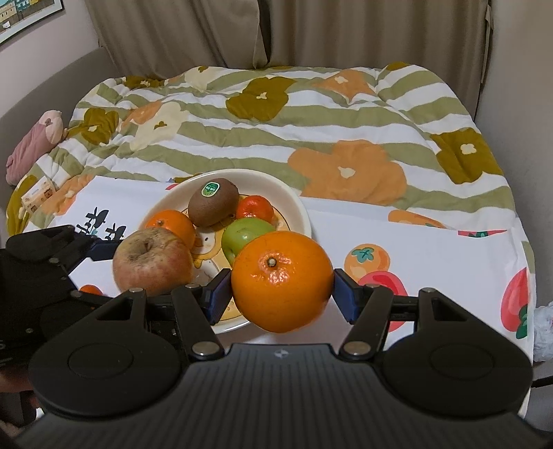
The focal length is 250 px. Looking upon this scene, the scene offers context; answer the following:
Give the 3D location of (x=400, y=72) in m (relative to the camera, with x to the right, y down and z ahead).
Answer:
(0.444, -0.513, 0.771)

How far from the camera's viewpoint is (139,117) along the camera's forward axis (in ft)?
2.95

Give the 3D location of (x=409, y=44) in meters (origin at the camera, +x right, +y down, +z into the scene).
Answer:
(0.578, -0.745, 0.857)

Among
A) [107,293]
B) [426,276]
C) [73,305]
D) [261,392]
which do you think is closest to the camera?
[261,392]

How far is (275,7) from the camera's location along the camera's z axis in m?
0.83

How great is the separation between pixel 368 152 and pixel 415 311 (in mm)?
567

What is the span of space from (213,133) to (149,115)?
39.3cm

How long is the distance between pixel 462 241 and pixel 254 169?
48.5 centimetres

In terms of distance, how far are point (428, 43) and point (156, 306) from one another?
128.8cm

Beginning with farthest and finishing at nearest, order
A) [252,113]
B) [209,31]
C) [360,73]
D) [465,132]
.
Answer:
1. [209,31]
2. [360,73]
3. [252,113]
4. [465,132]

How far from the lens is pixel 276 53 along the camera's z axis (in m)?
1.01

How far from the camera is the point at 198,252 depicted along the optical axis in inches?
10.49

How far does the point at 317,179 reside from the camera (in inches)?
22.30

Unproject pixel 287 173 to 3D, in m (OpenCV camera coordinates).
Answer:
(0.018, -0.088, 0.586)

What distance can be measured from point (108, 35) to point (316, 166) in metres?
1.60

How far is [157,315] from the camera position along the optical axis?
0.08 meters

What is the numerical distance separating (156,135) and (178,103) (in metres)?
0.19

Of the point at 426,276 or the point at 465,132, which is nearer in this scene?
the point at 426,276

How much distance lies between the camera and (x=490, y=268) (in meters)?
0.20

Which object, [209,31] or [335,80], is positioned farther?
[209,31]

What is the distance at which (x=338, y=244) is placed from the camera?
261mm

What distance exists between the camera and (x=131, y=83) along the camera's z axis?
3.736 ft
